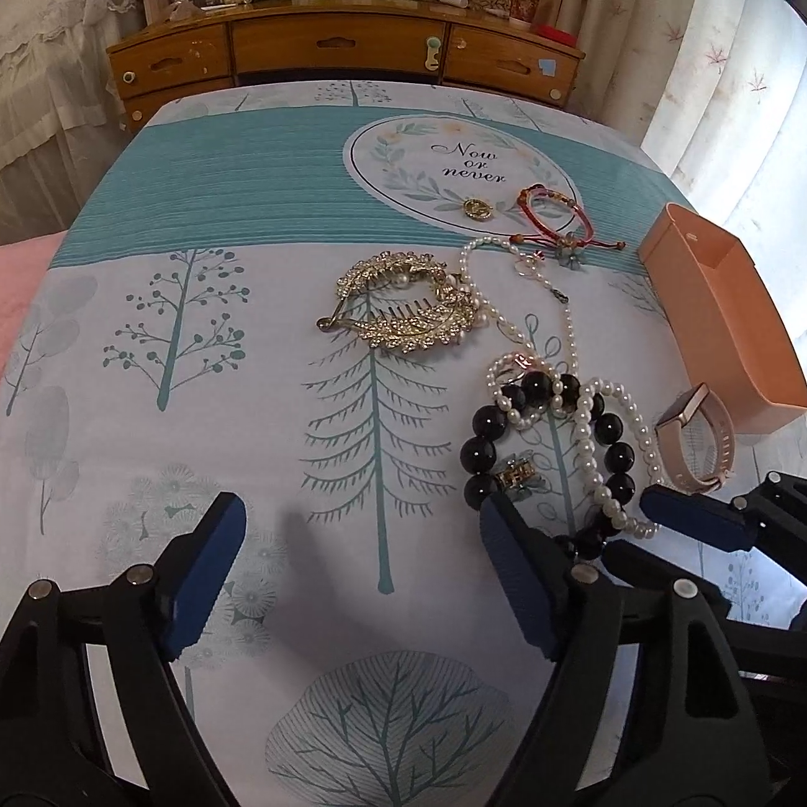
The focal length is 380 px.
Planning a pinch grasp on the gold hair comb at (416, 326): how wide is it? Roughly is fine. Tell me briefly. I'd say 0.07 metres.
Of the two, the tree-print cloth at (361, 662) and the gold hair comb at (416, 326), which one is farther back? Tell me briefly. That's the gold hair comb.
